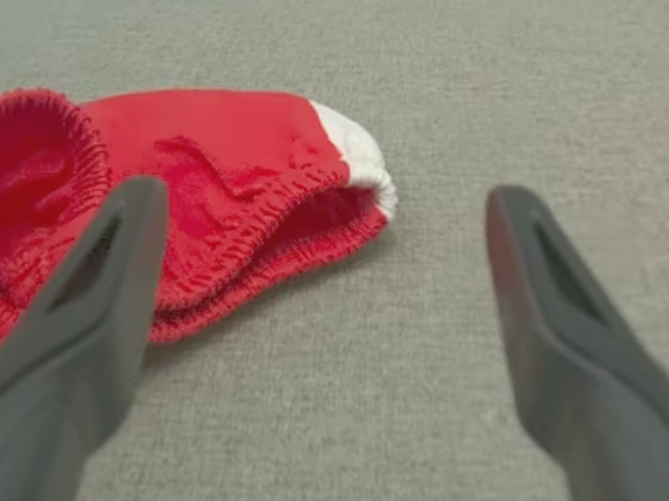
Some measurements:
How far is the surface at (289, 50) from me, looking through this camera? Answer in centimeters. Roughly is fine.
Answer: Roughly 33 centimeters.
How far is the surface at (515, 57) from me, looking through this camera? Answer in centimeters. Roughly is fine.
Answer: Roughly 31 centimeters.
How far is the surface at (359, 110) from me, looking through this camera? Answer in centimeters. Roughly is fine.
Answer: Roughly 29 centimeters.
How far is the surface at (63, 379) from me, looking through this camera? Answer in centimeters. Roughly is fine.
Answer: Roughly 8 centimeters.
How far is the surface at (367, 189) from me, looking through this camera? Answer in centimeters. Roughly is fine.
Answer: Roughly 22 centimeters.
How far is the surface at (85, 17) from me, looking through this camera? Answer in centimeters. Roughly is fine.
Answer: Roughly 38 centimeters.
